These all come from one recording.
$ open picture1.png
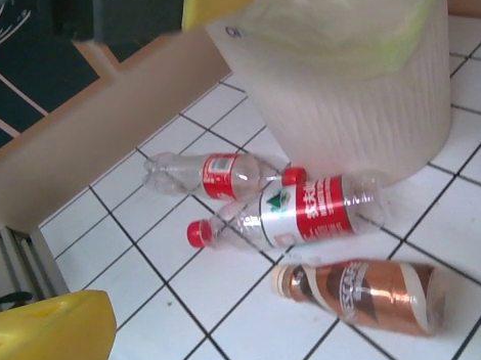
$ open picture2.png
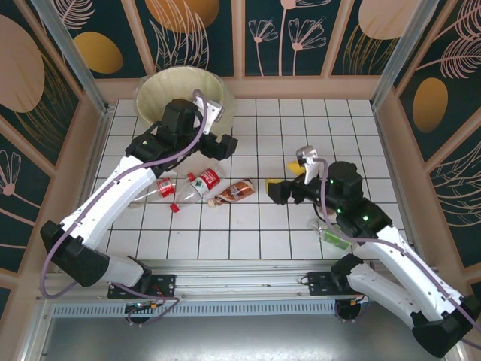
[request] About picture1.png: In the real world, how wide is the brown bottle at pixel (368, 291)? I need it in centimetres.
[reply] Around 5.5 cm.
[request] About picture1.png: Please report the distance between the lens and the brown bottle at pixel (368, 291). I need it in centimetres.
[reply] Around 32.6 cm.
